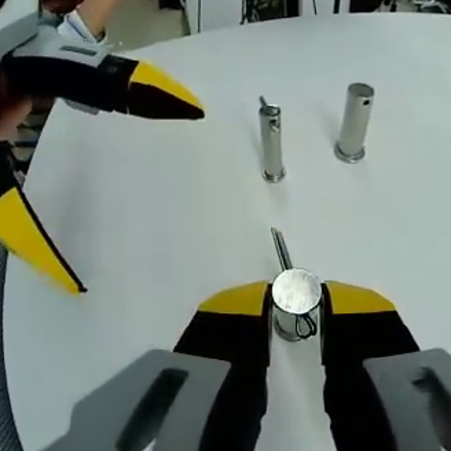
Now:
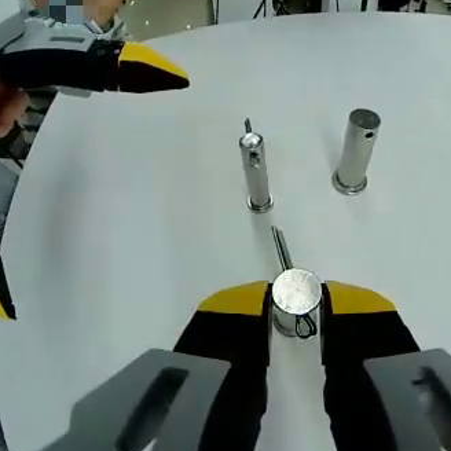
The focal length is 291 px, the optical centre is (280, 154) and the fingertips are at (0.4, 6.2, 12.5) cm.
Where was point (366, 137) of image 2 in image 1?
[364, 105]
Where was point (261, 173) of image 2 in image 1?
[276, 141]
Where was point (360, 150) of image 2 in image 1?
[359, 119]
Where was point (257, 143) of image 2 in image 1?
[276, 112]
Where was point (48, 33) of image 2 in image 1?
[59, 41]
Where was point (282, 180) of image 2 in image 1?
[289, 158]
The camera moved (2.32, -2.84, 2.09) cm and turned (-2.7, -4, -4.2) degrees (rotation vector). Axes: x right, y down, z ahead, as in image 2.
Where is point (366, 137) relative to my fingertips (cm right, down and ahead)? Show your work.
Same point in image 1: (364, 105)
Lens distortion: small
Corrected for the turn = (364, 105) rotated by (2.7, 4, 4.2) degrees = (391, 97)
Disparity in y = 97 - 137 = -40 px
Pixels from centre = 97 - 154 = -57 px
Depth = (focal length × move down - pixels from centre × move ahead) / disparity = (291 × (-2.84) - (-57) × 2.09) / (-40) = (-826.44 - (-119.13)) / (-40) = -707.31 / (-40) = 17.7 cm
Right of the camera ≈ 5.4 cm
Down from the camera ≈ -1.0 cm
From the fingertips = (right, down, depth) - fingertips = (5.4, -1.0, 17.7) - (0.4, 6.2, 12.5) = (5.0, -7.2, 5.2) cm
If I closed now, would that point be between the fingertips? no
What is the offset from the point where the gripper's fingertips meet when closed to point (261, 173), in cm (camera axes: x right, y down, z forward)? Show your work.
Same point in image 1: (276, 141)
Lens distortion: small
Corrected for the turn = (276, 141) rotated by (2.7, 4, 4.2) degrees = (298, 128)
Disparity in y = 128 - 173 = -45 px
Pixels from centre = 128 - 154 = -26 px
Depth = (focal length × move down - pixels from centre × move ahead) / disparity = (291 × (-2.84) - (-26) × 2.09) / (-45) = (-826.44 - (-54.34)) / (-45) = -772.1 / (-45) = 17.2 cm
Right of the camera = (x - centre x) × depth / focal length = (261 - 280) × 17.2 / 291 = -1.1 cm
Down from the camera = (y - centre y) × depth / focal length = (173 - 154) × 17.2 / 291 = 1.1 cm
From the fingertips = (right, down, depth) - fingertips = (-1.1, 1.1, 17.2) - (0.4, 6.2, 12.5) = (-1.5, -5.1, 4.7) cm
If I closed now, would that point be between the fingertips? no
